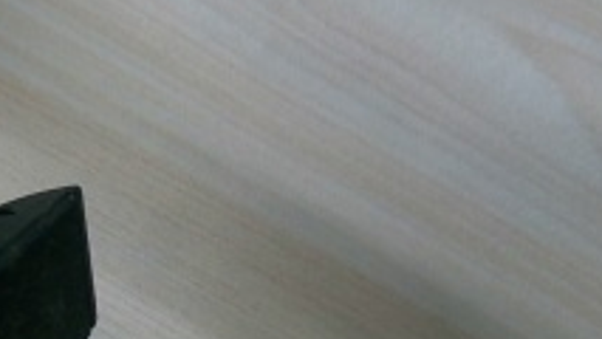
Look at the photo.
A string stretched from the spot at [433, 139] to the spot at [577, 199] would measure 3.7 centimetres.
The spot at [577, 199] appears at a camera distance of 14.4 centimetres.
The estimated depth of the spot at [569, 69] from the camera is 14.9 centimetres.
